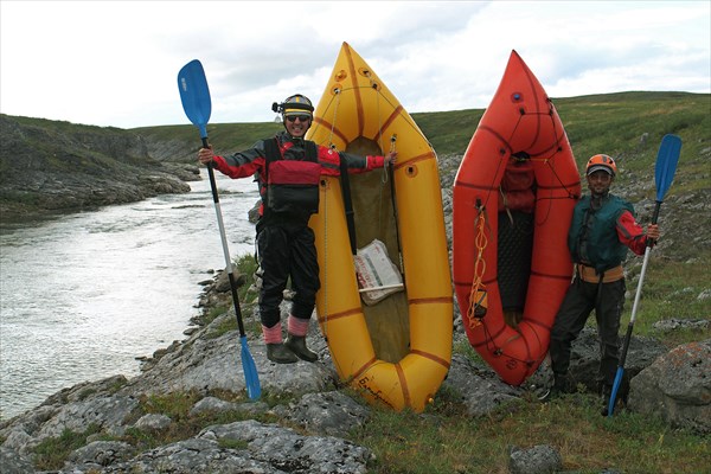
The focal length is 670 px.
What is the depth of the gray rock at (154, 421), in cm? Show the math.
Opposite edges: (134, 423), (171, 422)
Actual span ≈ 31.4 cm
Span in the image = √((171 − 134)² + (423 − 422)²) = 37 px
Depth = focal length × actual span ÷ span in the image = 670 × 31.4 ÷ 37 = 568.6 cm
